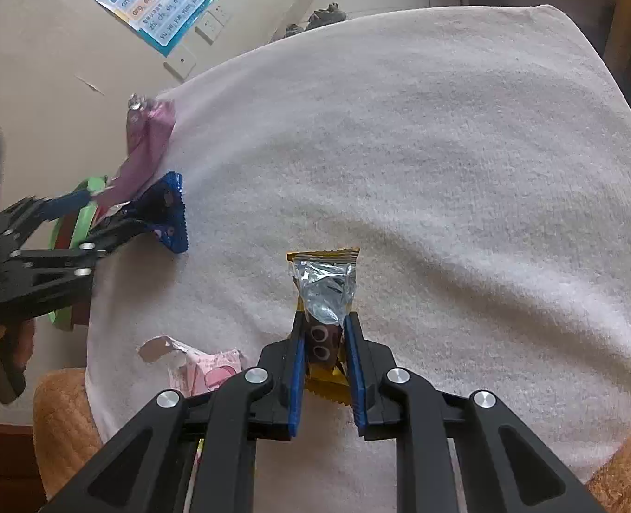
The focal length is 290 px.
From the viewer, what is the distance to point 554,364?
0.302 feet

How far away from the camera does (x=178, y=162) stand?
247 millimetres

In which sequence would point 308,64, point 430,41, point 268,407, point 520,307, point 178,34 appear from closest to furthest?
1. point 268,407
2. point 520,307
3. point 430,41
4. point 308,64
5. point 178,34

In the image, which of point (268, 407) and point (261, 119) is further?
point (261, 119)

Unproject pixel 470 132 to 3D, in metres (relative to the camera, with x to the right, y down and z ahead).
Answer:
(0.089, -0.071, 0.136)

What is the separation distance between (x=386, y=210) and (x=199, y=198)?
151 mm

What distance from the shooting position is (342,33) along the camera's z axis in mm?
198

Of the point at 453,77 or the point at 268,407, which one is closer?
the point at 268,407

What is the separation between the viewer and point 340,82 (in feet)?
0.60

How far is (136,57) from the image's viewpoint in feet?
1.58

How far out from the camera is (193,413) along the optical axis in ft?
0.22

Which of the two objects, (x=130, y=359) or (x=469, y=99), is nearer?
(x=469, y=99)

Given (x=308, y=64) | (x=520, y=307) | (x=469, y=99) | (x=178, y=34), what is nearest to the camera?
(x=520, y=307)

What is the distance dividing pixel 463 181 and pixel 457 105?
55 mm

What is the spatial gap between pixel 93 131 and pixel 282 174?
606 millimetres

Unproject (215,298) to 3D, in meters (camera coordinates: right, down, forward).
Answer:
(-0.068, 0.029, 0.184)

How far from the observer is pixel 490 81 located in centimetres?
13.4

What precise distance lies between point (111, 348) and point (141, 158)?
0.671 ft

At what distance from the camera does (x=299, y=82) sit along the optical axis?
0.661 ft

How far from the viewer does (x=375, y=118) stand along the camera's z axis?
164 millimetres

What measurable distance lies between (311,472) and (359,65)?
0.28m

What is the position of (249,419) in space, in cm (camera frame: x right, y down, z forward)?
(-1.7, 4.2, 6.4)

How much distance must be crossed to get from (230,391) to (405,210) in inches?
4.68
